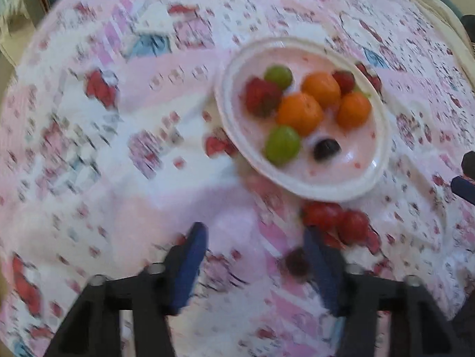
Side to side, the width of the green fruit seen at (282, 146) is about 3 centimeters.
The image puts the bedspread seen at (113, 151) at a depth of 15 centimeters.
In camera coordinates, the green fruit seen at (282, 146) has a depth of 17 centimeters.
